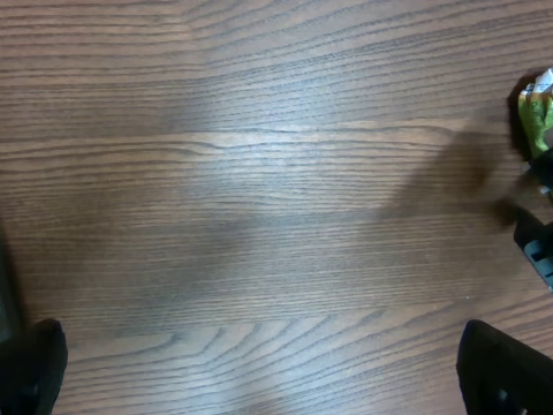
Q1. Find the distance between the spot at pixel (92, 19) and the camera. Tell me briefly.
A1. The camera is 264 mm from the spot at pixel (92, 19).

Q2. Give the depth of the spot at pixel (537, 148) relative to the camera. Tell me briefly.
A2. About 316 mm.

Q3. How far away does the spot at pixel (119, 281) sit from the point where this was shot? Tell me briefly.
A3. I'd say 290 mm.

Q4. Depth of the spot at pixel (69, 342) from the viewer? Tell me briefly.
A4. The camera is 290 mm from the spot at pixel (69, 342).

